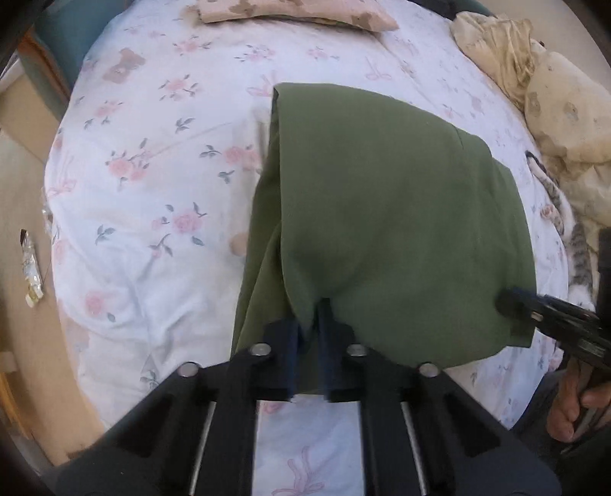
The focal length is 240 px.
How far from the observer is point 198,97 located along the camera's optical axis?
189 mm

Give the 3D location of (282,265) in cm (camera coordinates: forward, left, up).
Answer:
(11.3, 1.1, -1.0)

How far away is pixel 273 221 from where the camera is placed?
0.480ft

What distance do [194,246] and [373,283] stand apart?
12.6 centimetres

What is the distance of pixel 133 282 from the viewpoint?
140 mm

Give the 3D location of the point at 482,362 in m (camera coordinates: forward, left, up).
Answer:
(0.190, -0.205, -0.136)

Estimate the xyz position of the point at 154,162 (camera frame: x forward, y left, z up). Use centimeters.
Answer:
(16.4, 13.2, 7.2)

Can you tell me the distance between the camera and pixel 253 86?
209 millimetres

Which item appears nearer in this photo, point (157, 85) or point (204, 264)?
point (204, 264)

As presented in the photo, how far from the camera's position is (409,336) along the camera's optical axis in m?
0.134

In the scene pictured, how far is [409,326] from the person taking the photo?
0.134 metres

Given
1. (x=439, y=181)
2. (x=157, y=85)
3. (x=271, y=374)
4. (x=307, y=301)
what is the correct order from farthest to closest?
1. (x=157, y=85)
2. (x=439, y=181)
3. (x=307, y=301)
4. (x=271, y=374)

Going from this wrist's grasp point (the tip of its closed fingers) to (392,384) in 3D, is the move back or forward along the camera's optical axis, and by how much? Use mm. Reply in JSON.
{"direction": "back", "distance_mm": 69}

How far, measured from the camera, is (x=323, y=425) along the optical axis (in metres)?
0.147

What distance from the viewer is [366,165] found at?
0.126 meters

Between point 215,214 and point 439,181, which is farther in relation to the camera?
point 215,214

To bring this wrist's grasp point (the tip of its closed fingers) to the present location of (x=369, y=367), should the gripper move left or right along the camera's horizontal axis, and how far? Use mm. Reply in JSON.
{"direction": "right", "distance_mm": 22}

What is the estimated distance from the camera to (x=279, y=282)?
0.122 meters

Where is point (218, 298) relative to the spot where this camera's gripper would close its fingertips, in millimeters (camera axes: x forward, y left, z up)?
(26, 62, -3)

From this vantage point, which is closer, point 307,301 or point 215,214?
point 307,301

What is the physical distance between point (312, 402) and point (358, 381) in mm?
111

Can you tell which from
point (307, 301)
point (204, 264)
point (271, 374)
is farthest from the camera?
point (204, 264)

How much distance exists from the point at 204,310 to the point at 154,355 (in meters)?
0.056

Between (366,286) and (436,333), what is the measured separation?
68 mm

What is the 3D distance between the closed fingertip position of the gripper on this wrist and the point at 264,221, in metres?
0.060

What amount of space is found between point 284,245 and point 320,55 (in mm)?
297

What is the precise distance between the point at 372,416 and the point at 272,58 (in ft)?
1.115
